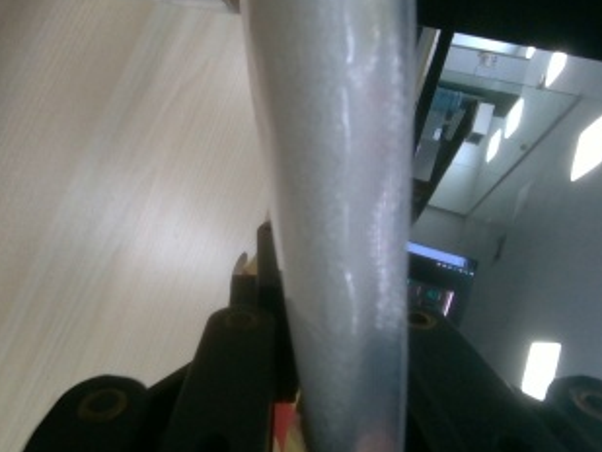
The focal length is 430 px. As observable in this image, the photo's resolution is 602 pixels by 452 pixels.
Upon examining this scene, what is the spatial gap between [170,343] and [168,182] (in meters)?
0.181

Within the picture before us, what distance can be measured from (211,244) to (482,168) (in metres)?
3.942

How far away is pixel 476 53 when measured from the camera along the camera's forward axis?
3975mm

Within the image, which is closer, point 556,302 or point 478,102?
point 556,302

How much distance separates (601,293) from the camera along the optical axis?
2.995 m

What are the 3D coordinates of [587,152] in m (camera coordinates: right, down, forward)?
(2.190, -0.563, 3.438)

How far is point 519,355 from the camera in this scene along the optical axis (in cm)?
339.6

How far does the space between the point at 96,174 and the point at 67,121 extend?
0.038 metres

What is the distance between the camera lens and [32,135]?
0.170 meters

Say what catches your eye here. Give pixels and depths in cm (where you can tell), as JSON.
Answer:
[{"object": "bag", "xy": [339, 186]}, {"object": "desk", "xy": [28, 186], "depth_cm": 17.6}]

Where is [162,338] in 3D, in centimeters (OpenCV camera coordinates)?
(-12.7, 10.3, 37.9)

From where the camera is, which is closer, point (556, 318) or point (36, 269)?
point (36, 269)

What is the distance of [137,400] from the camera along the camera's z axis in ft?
0.188

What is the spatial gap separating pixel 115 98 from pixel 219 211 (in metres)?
0.211

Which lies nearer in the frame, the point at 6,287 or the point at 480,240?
the point at 6,287

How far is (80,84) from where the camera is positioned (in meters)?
0.189

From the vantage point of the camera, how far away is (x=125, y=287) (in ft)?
0.936

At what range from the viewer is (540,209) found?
3.642 m
